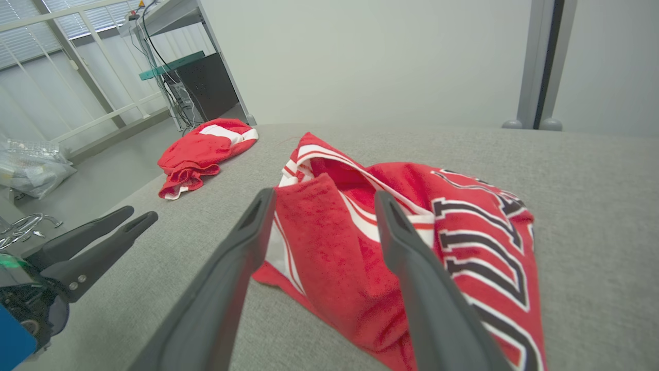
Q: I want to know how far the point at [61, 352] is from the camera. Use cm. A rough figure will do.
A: 21 centimetres
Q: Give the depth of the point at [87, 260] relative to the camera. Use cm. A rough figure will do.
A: 16 centimetres
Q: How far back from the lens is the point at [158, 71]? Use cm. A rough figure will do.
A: 163 centimetres
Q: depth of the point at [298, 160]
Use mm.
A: 214 millimetres
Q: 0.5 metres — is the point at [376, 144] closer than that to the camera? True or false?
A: True
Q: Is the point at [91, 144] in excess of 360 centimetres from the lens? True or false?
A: False
